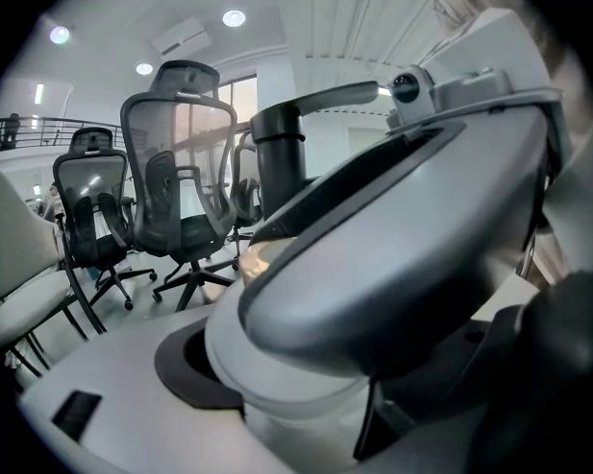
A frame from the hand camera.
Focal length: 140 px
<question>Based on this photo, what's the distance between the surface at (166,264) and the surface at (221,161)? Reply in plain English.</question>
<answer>Straight-line distance, the surface at (166,264) to the surface at (221,161): 124.0 centimeters.</answer>
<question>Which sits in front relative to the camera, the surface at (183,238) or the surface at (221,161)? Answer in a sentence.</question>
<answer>Looking at the surface at (183,238) and the surface at (221,161), what sits nearer the lens is the surface at (183,238).</answer>
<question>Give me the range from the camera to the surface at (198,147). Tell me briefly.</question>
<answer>The depth at the surface at (198,147) is 50.0 centimeters.</answer>
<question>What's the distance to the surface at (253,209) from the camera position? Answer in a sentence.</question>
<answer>From the viewpoint of this photo, the surface at (253,209) is 127.7 centimeters away.</answer>
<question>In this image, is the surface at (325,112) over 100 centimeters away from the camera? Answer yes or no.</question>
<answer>Yes</answer>
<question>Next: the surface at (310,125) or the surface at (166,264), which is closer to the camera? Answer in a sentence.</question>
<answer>For the surface at (310,125) versus the surface at (166,264), closer to the camera is the surface at (166,264).</answer>
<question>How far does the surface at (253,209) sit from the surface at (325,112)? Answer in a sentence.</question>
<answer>The direct distance between the surface at (325,112) and the surface at (253,209) works out to 353.9 centimeters.</answer>
